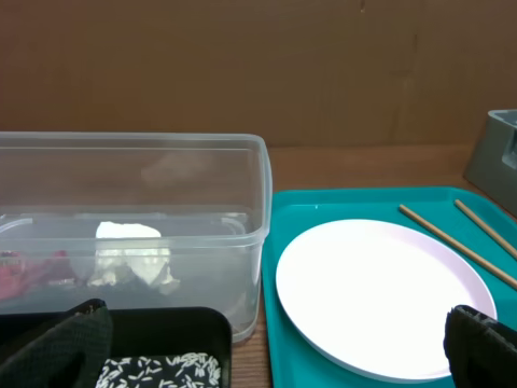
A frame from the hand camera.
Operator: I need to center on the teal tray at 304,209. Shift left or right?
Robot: Right
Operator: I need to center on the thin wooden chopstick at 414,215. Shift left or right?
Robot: Right
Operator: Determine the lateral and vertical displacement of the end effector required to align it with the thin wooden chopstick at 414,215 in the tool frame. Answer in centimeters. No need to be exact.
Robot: 16 centimeters right, 14 centimeters down
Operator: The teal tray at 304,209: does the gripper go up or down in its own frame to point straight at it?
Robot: Down
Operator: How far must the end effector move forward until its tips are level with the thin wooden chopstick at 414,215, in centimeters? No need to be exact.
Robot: Approximately 30 centimeters
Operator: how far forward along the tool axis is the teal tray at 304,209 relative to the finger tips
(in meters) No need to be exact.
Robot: Approximately 0.32 meters
